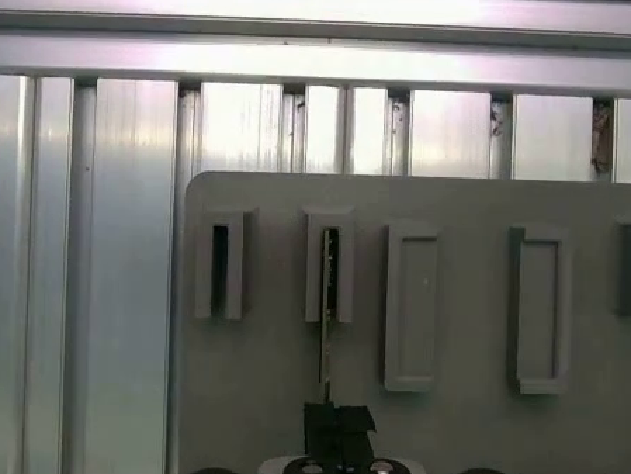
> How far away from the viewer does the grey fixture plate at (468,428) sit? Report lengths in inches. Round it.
About 8 inches from the camera.
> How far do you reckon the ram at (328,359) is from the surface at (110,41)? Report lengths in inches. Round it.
Estimated: 6 inches.
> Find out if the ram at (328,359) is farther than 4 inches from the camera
yes
